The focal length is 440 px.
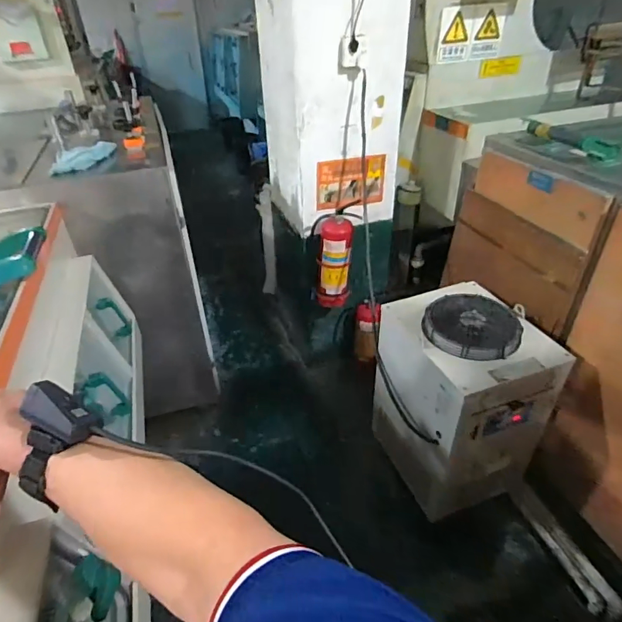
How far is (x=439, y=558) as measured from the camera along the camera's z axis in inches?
68.21

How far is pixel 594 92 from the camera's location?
201.2 centimetres

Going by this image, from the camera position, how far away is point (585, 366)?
1.395m

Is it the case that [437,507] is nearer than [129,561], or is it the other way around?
[129,561]

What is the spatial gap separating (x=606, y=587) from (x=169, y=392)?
1.736 meters

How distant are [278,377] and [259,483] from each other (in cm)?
55.3

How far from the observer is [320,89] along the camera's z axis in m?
1.598

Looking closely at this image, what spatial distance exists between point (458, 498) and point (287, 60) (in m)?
1.642

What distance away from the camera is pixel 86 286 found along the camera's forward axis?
1256 mm

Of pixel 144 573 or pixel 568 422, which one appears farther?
pixel 568 422

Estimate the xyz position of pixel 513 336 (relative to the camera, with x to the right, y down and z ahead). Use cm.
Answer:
(60.7, 7.9, 135.5)

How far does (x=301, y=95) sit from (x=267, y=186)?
779mm

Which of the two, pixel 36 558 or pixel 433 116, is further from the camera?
pixel 433 116

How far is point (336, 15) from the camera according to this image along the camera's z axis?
1496mm

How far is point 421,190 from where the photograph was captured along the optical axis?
7.062 feet

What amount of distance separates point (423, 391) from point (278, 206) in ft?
4.422

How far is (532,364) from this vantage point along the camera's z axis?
4.098ft

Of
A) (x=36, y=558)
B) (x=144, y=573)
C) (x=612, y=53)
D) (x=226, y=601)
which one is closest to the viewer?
(x=226, y=601)

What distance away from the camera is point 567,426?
4.872 ft

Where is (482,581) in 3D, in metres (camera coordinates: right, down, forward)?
(0.610, 0.966, 1.582)

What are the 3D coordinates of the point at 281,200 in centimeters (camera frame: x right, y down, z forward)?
(-15.7, -57.2, 228.8)

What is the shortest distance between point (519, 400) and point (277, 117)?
1470mm

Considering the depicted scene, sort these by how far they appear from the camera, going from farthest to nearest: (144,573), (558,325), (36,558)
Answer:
1. (558,325)
2. (36,558)
3. (144,573)
